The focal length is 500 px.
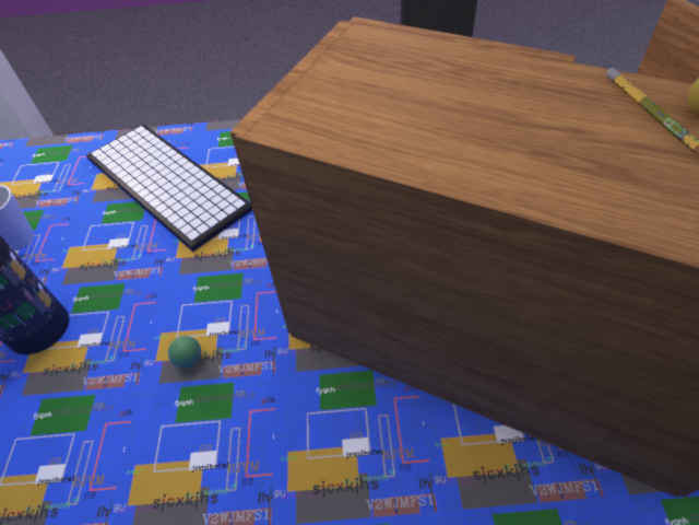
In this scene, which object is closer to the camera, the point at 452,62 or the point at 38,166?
the point at 452,62

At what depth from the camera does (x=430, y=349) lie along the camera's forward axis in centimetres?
56.0

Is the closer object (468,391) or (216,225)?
(468,391)

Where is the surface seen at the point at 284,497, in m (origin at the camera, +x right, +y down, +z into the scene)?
(-0.074, 0.268, 0.576)

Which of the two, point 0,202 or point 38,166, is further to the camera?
point 38,166

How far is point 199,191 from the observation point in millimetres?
888

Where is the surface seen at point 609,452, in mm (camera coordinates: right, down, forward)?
(284, 206, 547)

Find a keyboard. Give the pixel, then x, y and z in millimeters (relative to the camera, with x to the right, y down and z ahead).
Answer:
(170,186), at (-319, -136, 898)

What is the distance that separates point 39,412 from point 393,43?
63.4cm

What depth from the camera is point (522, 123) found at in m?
0.432

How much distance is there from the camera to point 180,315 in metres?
0.742

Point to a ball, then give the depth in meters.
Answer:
[185, 351], 0.658 meters

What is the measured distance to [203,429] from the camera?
2.071 feet

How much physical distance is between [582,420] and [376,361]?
244 mm

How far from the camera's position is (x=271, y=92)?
1.584ft

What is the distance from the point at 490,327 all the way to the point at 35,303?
0.587 meters

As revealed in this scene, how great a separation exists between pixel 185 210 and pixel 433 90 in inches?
20.93

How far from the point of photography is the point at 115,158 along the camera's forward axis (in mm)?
958

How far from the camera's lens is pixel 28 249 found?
2.765ft
